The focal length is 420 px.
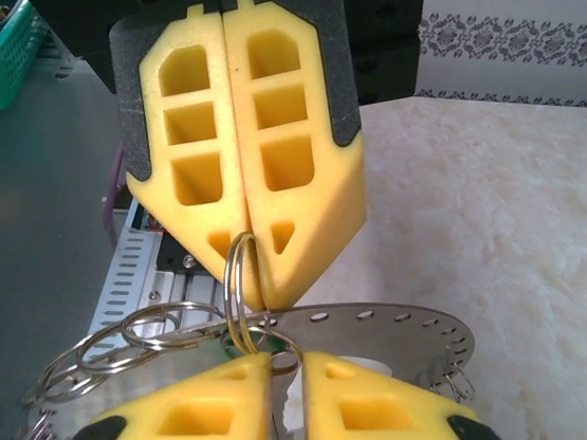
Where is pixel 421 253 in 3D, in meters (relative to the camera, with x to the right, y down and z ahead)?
(0.145, 0.038, 0.474)

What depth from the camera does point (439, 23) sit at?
649mm

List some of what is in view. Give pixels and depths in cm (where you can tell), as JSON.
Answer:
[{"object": "small ring", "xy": [231, 285]}, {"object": "grey metal ledge", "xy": [21, 232], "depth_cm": 44.6}]

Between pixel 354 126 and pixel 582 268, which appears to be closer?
pixel 354 126

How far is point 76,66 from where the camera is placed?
648mm

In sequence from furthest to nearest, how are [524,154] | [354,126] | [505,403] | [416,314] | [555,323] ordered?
[524,154] → [555,323] → [505,403] → [416,314] → [354,126]

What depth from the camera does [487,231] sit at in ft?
1.648

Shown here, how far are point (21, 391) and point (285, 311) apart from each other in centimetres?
37.0

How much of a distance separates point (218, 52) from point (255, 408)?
0.227 feet

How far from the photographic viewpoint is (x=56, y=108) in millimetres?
579

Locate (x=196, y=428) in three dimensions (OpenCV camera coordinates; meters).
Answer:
(-0.017, 0.037, 0.074)

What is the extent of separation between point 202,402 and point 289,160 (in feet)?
0.160

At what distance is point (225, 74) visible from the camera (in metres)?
0.086

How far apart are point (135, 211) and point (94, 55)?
1.271ft

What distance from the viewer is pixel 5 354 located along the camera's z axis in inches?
14.39

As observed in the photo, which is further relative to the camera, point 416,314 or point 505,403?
point 505,403

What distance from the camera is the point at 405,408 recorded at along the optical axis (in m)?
0.067

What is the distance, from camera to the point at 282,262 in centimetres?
8.2
